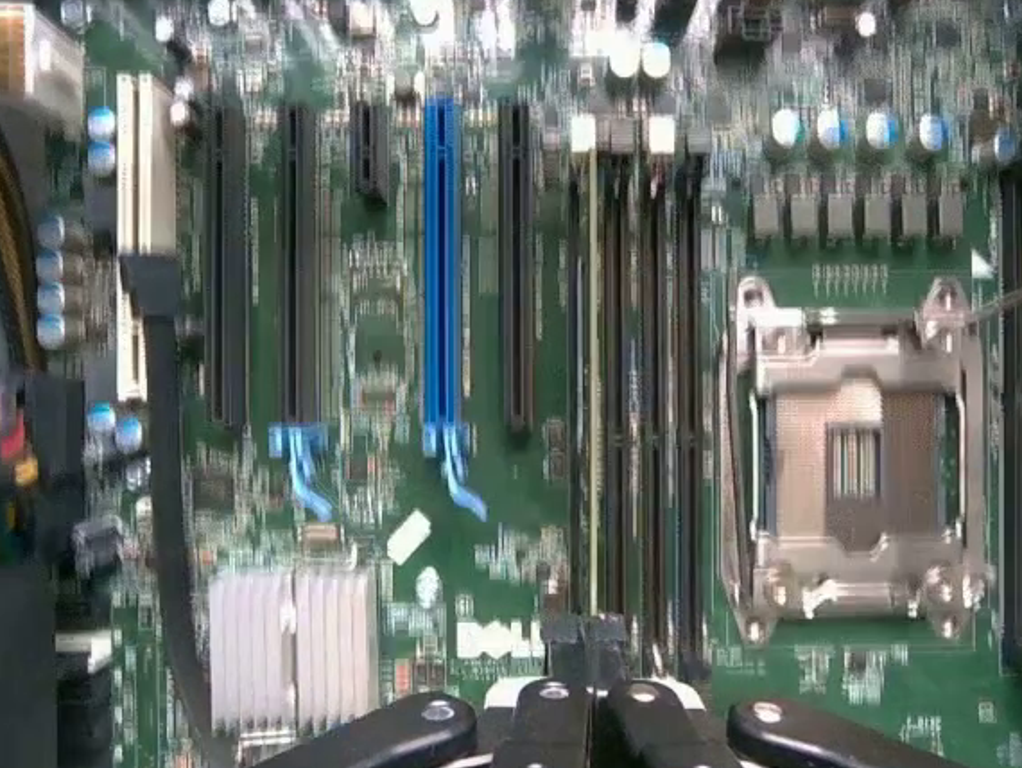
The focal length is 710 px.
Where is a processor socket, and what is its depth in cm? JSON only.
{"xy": [856, 451], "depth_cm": 19.9}
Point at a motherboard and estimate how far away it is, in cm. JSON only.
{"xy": [578, 268], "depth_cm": 20.0}
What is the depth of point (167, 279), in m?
0.183
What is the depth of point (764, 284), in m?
0.201
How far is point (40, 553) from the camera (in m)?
0.179
